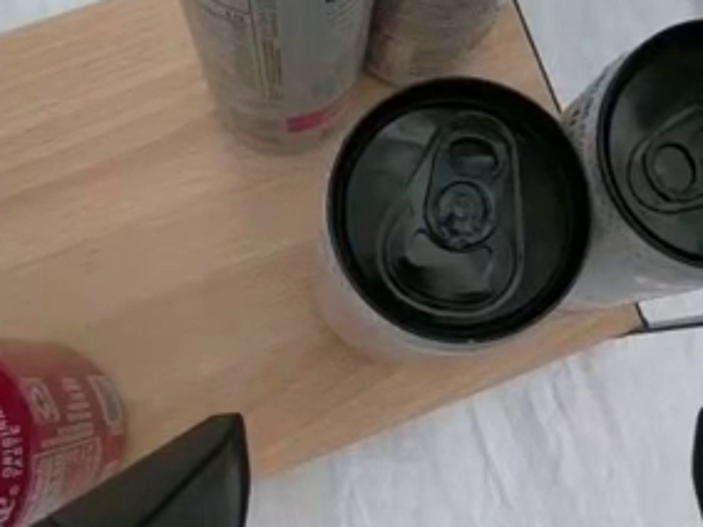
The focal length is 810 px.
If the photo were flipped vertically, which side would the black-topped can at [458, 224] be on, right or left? Right
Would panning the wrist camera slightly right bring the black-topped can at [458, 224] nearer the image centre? Yes
